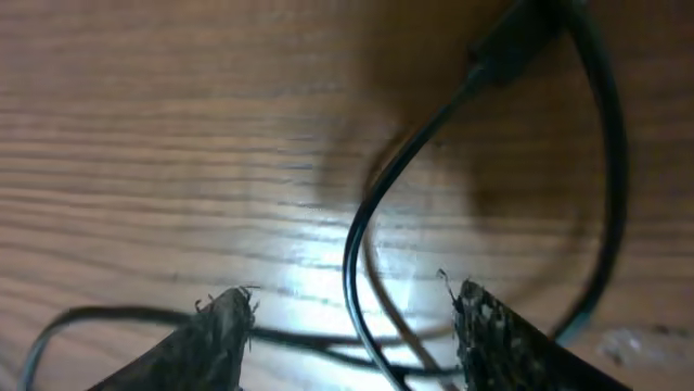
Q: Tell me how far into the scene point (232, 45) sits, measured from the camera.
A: 4.6 in
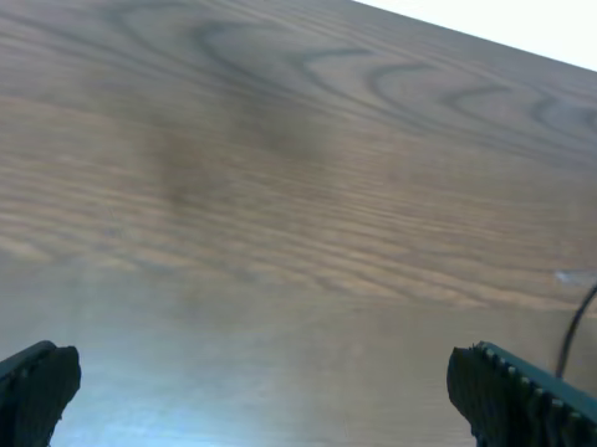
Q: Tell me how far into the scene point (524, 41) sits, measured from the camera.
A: 22.0 in
